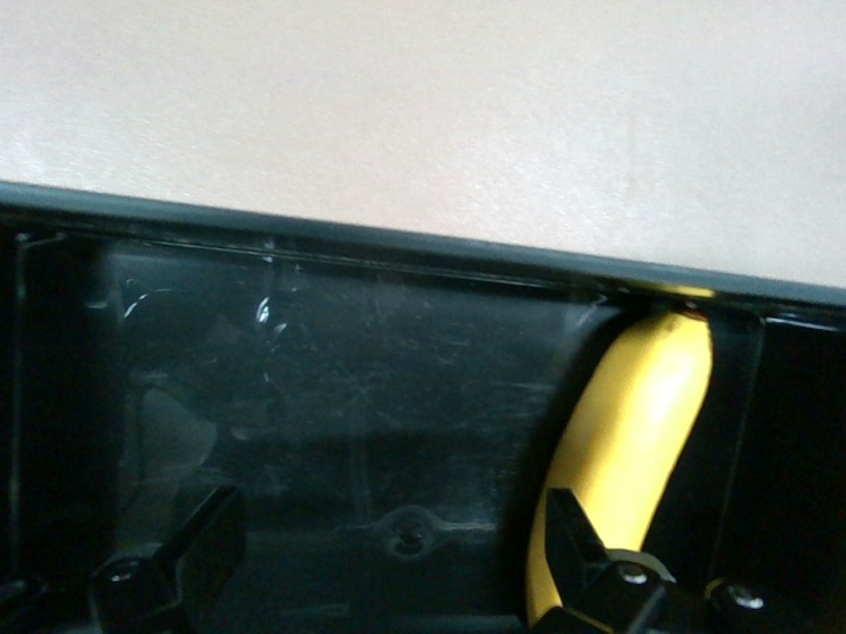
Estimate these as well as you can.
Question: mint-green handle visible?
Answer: no

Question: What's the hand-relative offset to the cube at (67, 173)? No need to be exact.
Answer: I'd need a view that shows the cube, and this one doesn't.

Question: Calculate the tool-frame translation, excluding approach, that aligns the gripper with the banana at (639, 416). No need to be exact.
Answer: 9 cm right, 3 cm up

